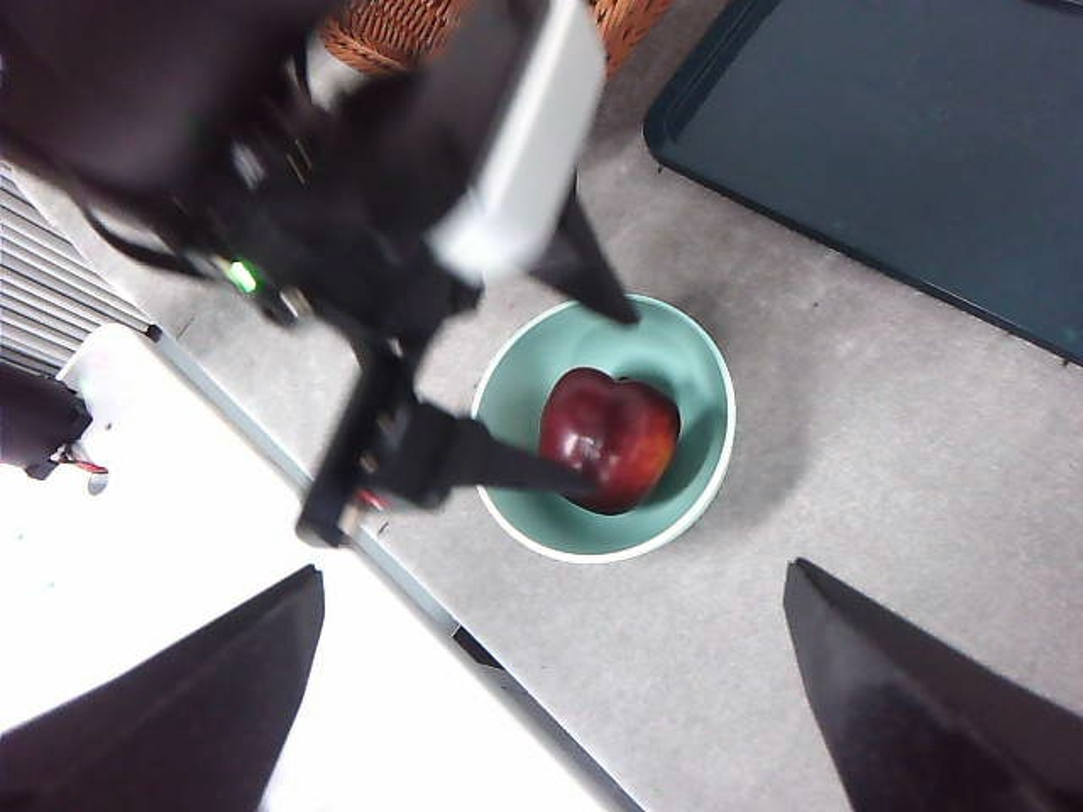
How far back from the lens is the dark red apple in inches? 12.4in.
